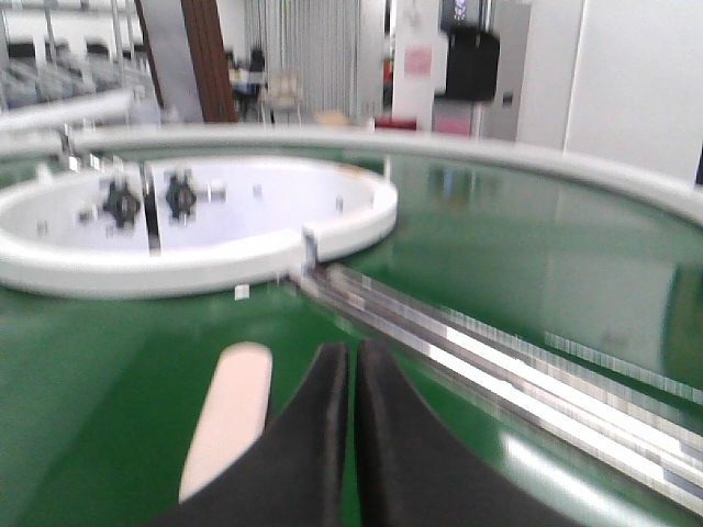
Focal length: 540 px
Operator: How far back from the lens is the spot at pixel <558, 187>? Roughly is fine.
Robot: Around 1.15 m.
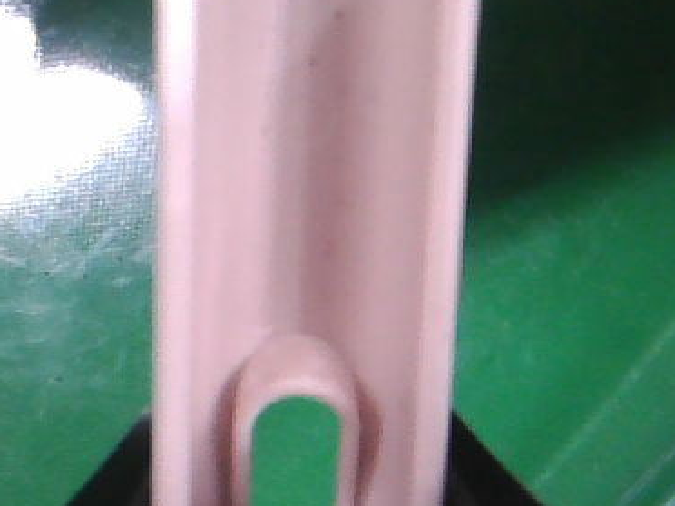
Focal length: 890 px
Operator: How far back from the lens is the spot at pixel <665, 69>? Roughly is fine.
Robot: Around 0.17 m.
